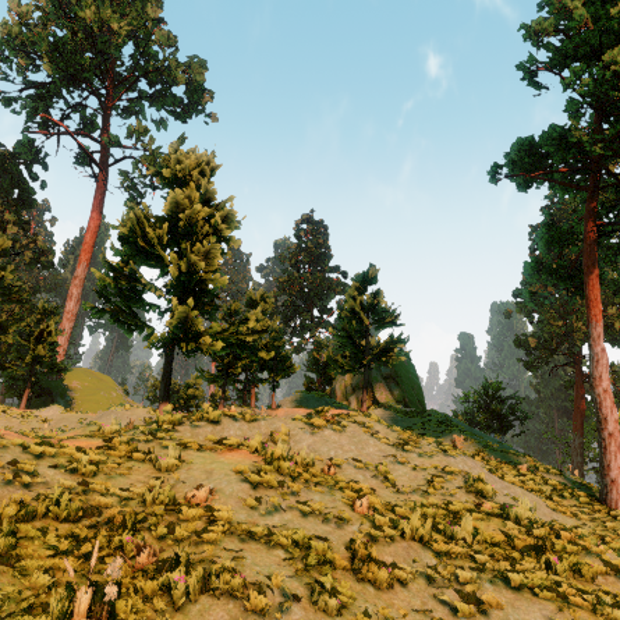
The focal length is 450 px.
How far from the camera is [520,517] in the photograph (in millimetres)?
9924

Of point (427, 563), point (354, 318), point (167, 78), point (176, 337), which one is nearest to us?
point (427, 563)

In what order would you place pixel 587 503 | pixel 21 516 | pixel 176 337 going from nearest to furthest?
pixel 21 516 < pixel 176 337 < pixel 587 503

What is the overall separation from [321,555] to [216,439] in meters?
4.92

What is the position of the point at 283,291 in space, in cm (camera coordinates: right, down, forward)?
(-338, -206, 5234)

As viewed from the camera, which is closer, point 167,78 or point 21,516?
point 21,516

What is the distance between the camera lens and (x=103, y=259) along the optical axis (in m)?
14.7

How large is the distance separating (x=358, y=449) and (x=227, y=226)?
316 inches

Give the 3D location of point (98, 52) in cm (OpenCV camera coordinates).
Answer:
(-2055, -2473, 4223)

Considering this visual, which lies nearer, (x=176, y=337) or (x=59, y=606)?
(x=59, y=606)

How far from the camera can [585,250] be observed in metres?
17.7

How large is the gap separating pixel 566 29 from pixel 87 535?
969 inches

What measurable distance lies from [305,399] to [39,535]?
1636cm

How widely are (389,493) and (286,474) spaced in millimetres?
3072

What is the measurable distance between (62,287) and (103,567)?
268 ft

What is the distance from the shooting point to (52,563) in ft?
16.2

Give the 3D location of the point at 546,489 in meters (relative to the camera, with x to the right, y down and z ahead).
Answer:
(7.70, 5.94, 15.12)

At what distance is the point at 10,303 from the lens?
38041 mm

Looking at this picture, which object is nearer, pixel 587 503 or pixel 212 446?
pixel 212 446

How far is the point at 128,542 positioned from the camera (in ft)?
18.7

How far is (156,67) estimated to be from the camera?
46.6 metres

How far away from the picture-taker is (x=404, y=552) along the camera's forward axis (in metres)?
7.27

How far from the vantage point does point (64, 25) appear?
42122 mm
